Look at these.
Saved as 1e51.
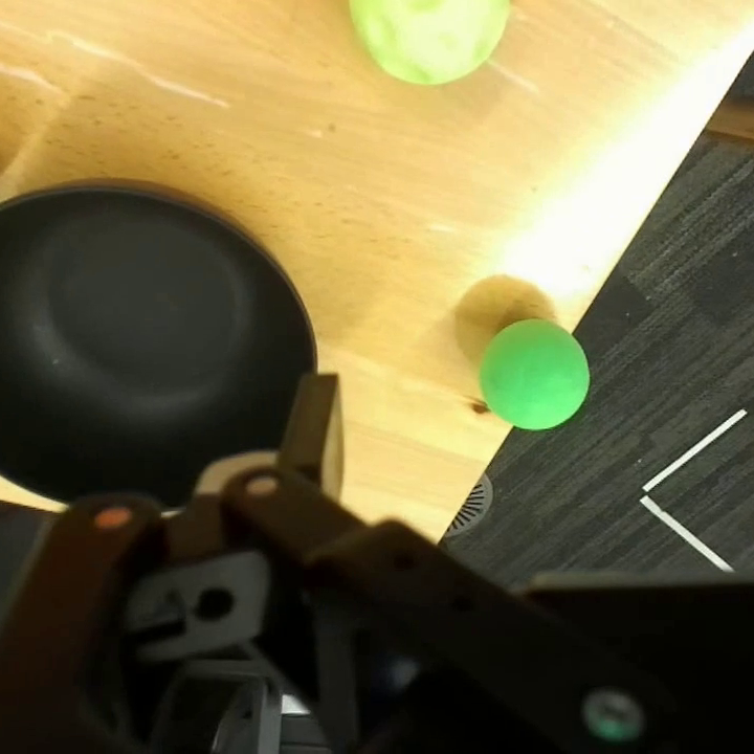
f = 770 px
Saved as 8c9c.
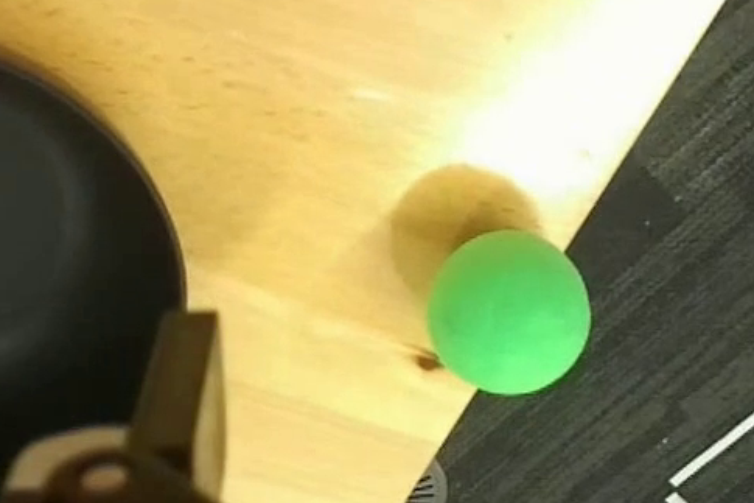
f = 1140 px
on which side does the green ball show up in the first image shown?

Right

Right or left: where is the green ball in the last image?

Right

